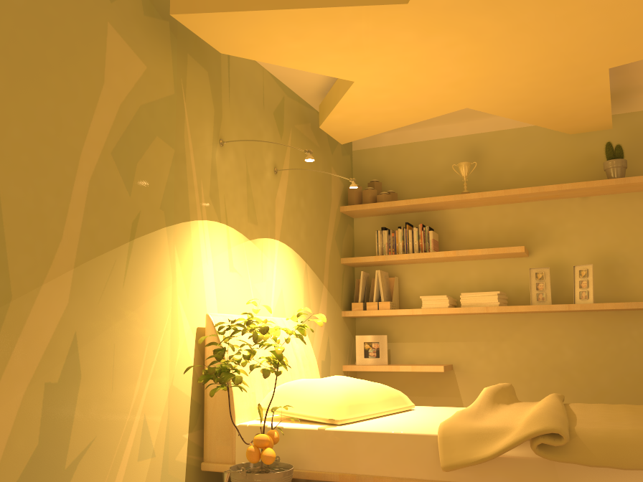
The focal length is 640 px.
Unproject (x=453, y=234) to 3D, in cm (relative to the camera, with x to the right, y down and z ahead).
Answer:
(99, -5, 481)

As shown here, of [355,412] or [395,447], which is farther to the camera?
[355,412]

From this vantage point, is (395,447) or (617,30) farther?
(617,30)

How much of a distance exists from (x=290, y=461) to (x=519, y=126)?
312 cm

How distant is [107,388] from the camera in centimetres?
244

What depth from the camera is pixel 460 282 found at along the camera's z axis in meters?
4.74

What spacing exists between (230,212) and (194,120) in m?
0.52

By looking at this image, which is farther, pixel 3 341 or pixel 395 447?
pixel 395 447

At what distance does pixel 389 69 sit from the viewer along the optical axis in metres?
3.34

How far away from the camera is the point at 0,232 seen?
2.04 metres

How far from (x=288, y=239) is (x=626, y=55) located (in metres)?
2.11

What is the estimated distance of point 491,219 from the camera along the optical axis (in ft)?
15.5

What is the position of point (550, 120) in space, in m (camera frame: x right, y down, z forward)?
(1.48, -0.78, 4.14)

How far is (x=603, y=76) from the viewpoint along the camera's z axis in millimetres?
3466

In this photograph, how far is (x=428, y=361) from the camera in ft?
15.6

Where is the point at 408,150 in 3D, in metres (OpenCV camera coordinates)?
(0.69, -0.72, 5.04)

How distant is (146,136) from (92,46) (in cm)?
43

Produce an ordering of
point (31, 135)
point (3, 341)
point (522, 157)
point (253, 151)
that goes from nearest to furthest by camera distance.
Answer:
point (3, 341) < point (31, 135) < point (253, 151) < point (522, 157)

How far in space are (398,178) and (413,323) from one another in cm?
114

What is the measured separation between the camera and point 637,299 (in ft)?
14.0

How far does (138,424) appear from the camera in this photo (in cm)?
258

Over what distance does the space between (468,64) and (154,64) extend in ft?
5.15

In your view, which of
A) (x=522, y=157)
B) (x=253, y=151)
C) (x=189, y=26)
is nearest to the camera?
(x=189, y=26)
